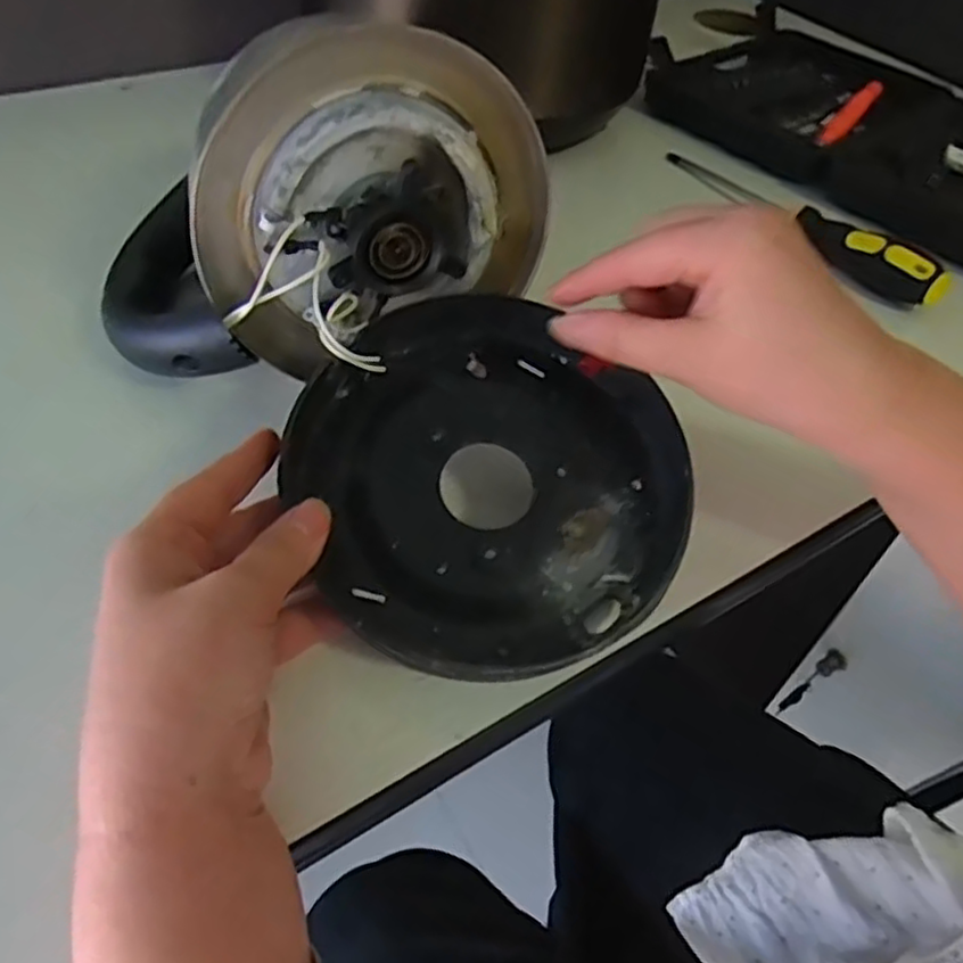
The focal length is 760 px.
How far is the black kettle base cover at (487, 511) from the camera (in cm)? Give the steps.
Edges: (277, 486), (694, 486)
Physical size ≈ 16.6 cm
Size in pixels = 694 − 277 = 417 px
Distance from the camera = focal length × physical size ÷ size in pixels = 760 × 16.6 ÷ 417 = 30.3 cm
